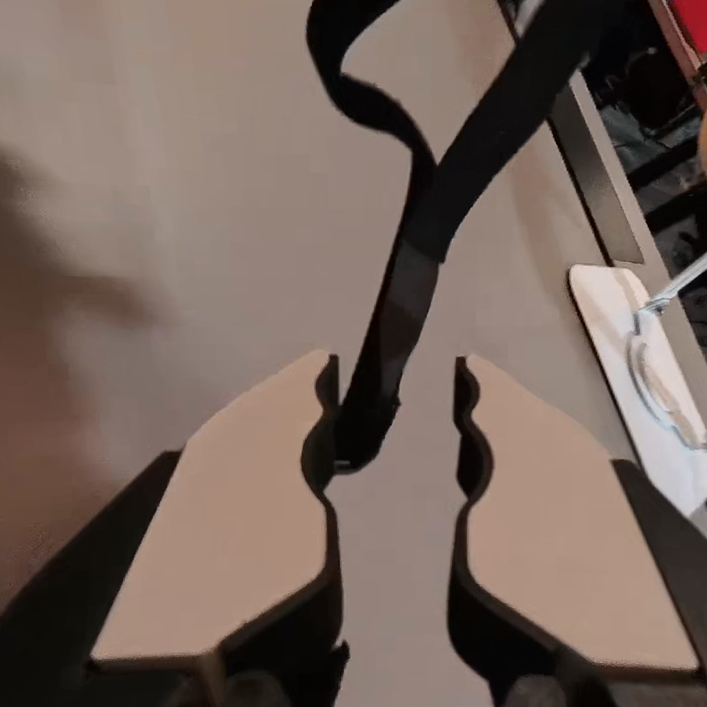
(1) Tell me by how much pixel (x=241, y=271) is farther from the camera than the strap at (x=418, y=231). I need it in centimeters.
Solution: 11.2
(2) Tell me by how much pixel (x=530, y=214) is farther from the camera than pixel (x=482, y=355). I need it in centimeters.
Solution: 12.2
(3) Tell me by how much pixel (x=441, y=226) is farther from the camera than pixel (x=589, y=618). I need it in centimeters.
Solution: 6.4
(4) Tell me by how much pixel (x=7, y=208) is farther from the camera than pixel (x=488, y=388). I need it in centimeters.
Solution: 8.2
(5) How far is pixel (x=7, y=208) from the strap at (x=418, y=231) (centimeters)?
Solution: 14.3
